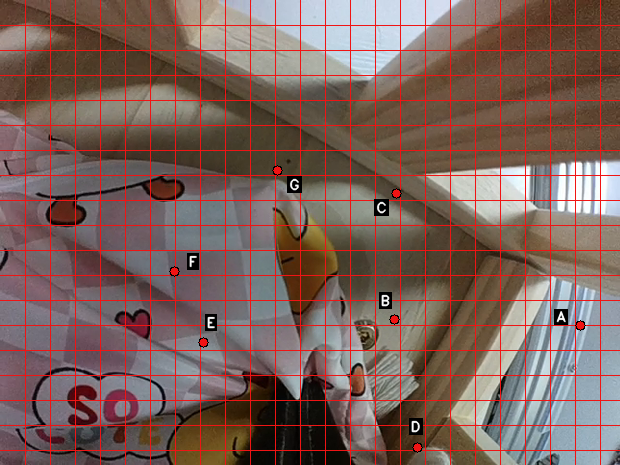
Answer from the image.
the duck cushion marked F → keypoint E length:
2.0 cm.
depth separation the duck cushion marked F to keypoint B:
3.8 cm.
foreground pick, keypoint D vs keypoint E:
Keypoint E.
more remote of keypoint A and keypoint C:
Keypoint A.
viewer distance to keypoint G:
9.9 cm.
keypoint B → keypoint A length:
30.3 cm.
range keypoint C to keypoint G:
4.1 cm.
